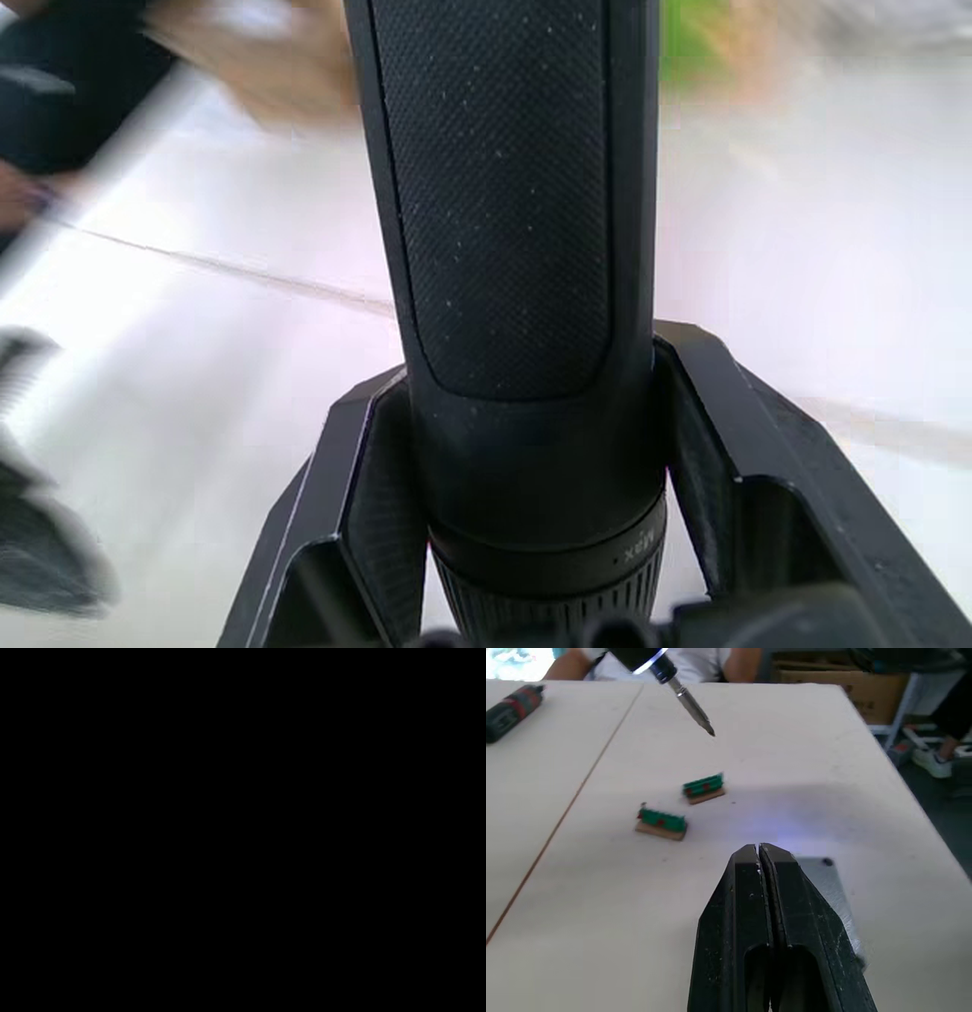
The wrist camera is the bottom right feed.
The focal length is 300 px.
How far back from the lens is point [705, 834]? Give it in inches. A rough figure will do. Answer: about 12 inches
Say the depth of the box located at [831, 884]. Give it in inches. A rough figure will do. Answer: about 7 inches
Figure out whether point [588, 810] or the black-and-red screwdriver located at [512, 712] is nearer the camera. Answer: point [588, 810]
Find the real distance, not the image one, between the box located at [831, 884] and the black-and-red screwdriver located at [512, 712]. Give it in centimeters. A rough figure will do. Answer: about 50 centimeters
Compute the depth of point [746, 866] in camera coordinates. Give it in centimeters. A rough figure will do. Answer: about 8 centimeters
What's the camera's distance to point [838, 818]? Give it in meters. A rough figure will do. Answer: about 0.32 meters
